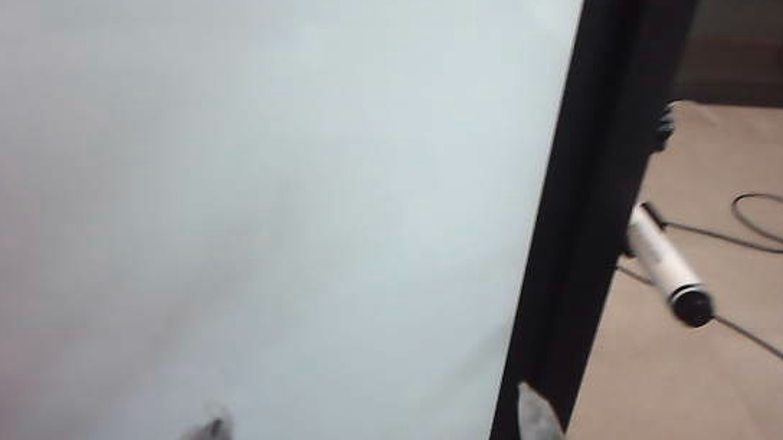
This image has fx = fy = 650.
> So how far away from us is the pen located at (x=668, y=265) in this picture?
25.6 cm
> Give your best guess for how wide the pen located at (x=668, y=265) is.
1.6 cm
